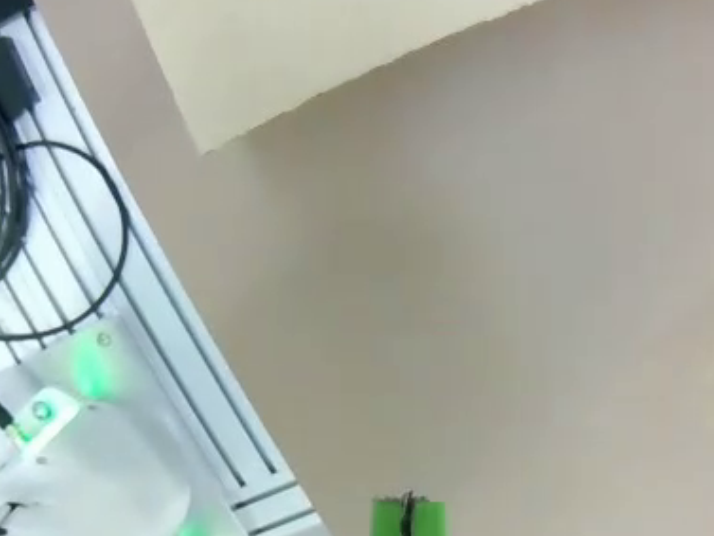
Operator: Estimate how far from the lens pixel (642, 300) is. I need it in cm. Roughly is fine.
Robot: 35 centimeters
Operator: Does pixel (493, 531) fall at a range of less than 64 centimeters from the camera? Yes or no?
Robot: Yes
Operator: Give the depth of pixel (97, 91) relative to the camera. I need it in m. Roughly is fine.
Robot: 0.33 meters
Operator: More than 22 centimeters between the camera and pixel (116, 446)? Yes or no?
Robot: Yes
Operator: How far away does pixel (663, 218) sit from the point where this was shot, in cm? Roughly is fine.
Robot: 34 centimeters
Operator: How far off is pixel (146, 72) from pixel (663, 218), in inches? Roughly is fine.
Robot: 11 inches
